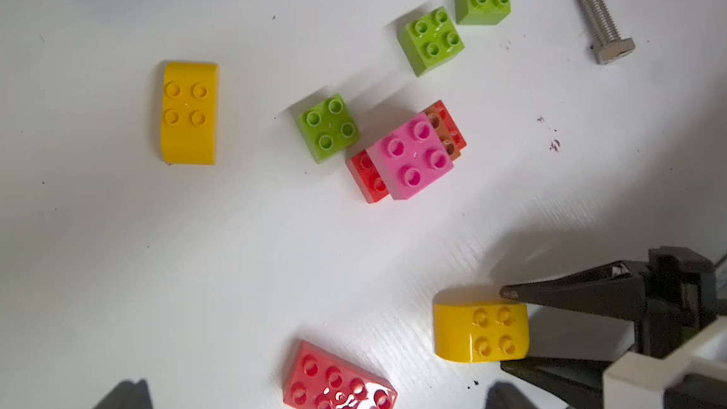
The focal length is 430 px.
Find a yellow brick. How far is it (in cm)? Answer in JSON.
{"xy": [189, 81], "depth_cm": 26.4}
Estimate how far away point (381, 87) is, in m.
0.296
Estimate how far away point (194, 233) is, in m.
0.271
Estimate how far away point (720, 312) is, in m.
0.212
